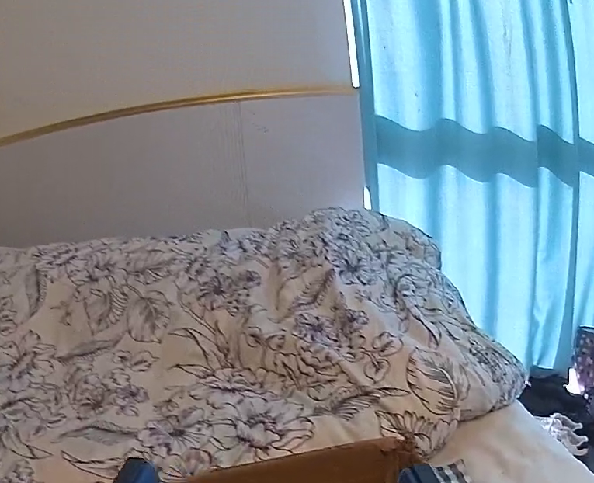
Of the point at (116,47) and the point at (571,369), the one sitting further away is the point at (571,369).
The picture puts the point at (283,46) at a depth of 1.26 metres.
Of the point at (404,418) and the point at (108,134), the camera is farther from the point at (108,134).
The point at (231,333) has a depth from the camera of 0.74 metres.
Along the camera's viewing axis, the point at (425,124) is 1.44 metres out.
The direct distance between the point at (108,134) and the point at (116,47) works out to 0.25 metres.
